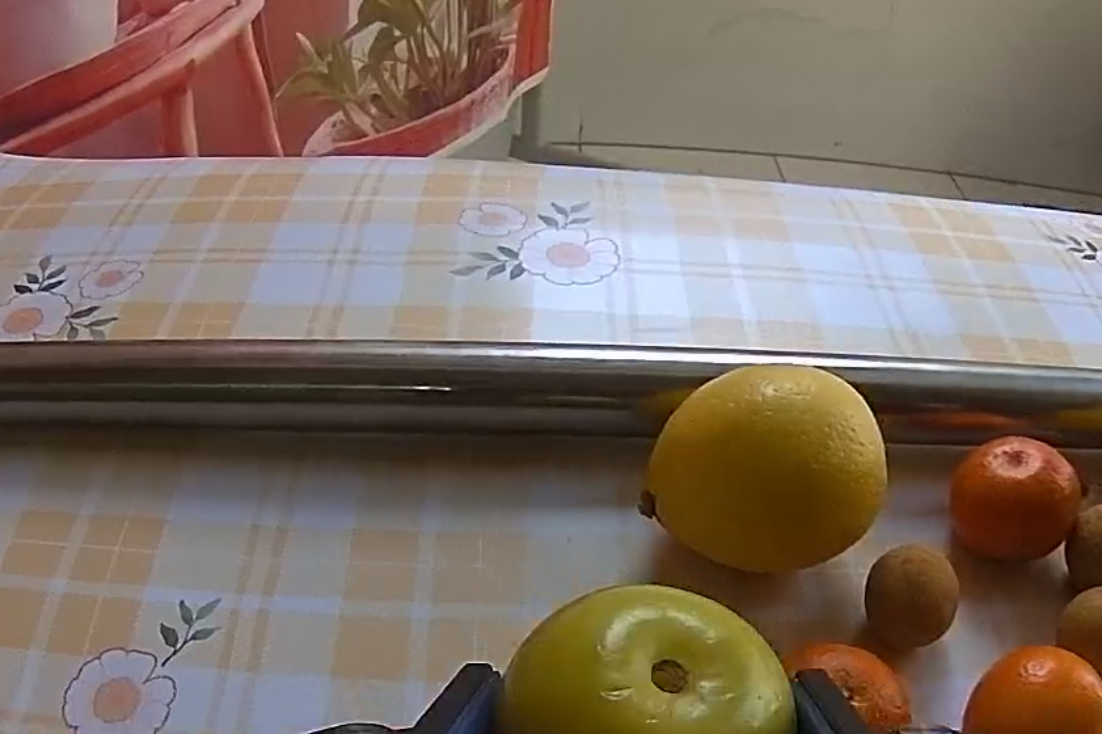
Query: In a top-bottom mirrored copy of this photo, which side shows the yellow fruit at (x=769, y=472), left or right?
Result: right
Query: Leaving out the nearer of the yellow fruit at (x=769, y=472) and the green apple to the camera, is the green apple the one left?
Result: no
